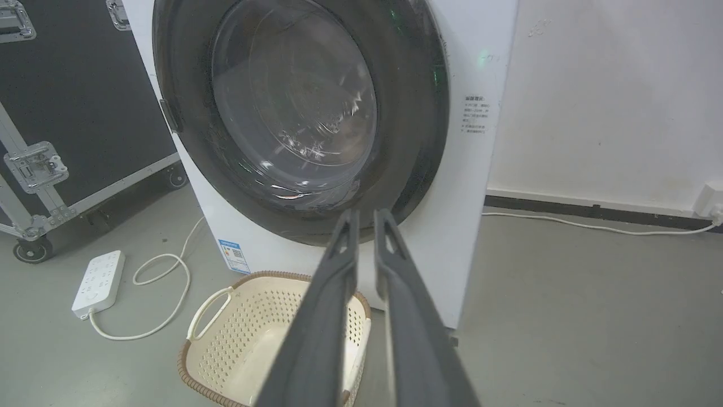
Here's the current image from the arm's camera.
Euclidean the surface at 507,249–the surface at 555,291: 7 inches.
distance the surface at 542,385 to the surface at 102,298: 42 inches.
depth at the surface at 381,373: 21 inches.
the surface at 507,249 compared to the surface at 555,291, nearer: The surface at 555,291.
the surface at 381,373 distance from the surface at 302,259: 11 inches.
depth reading for the surface at 542,385: 20 inches.
camera range to the surface at 102,298: 29 inches.
